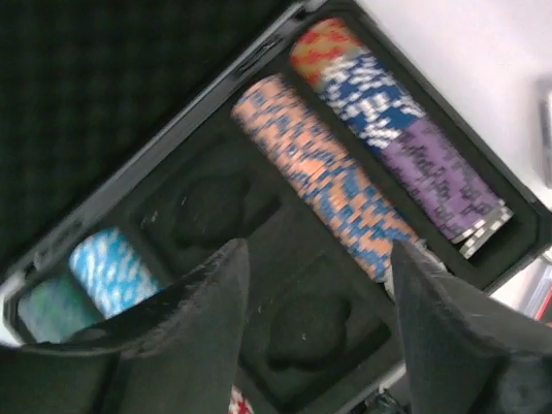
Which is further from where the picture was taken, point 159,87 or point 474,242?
point 159,87

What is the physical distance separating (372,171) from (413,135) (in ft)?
0.11

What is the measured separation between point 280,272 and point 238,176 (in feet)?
0.23

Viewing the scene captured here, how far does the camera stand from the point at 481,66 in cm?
30.5

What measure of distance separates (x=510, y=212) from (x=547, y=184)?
6.7cm

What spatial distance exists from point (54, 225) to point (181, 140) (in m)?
0.11

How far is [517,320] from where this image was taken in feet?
0.24

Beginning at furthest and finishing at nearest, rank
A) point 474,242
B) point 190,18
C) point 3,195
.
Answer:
point 3,195 > point 190,18 > point 474,242

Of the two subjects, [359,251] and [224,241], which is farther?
[224,241]

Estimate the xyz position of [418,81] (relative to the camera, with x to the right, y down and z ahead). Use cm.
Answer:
(9.0, -8.0, 27.0)

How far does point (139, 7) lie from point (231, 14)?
0.06 meters

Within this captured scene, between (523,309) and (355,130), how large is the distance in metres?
0.17

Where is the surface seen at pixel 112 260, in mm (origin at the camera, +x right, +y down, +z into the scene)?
(-108, 36, 312)

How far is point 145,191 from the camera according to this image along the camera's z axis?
1.058 ft

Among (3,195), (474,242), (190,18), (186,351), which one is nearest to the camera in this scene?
(186,351)

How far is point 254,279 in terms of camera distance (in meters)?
0.12

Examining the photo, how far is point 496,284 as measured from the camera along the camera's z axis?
254 mm

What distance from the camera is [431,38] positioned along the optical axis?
31.4cm

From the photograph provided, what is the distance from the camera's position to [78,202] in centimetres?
33.1

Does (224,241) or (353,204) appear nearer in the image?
(353,204)

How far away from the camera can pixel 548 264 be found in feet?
0.96

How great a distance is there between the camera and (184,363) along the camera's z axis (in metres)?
0.06

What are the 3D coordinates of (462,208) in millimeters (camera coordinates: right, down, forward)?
(108, 1, 247)
